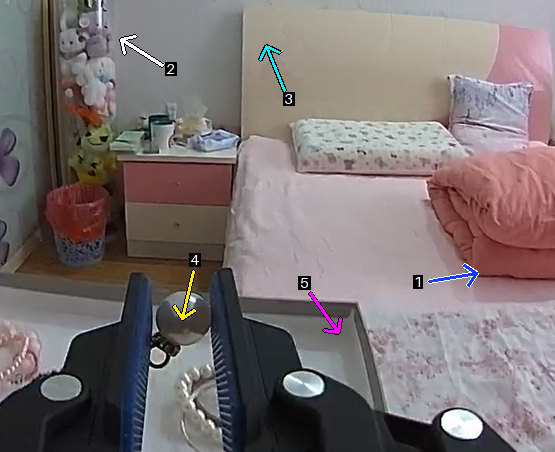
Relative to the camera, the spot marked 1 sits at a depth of 1.20 m.
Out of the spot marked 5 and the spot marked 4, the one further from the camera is the spot marked 5.
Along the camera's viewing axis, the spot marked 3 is 2.09 m out.
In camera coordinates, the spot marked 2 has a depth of 2.11 m.
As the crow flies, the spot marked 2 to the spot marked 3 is 0.65 m.
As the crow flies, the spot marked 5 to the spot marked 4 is 0.32 m.
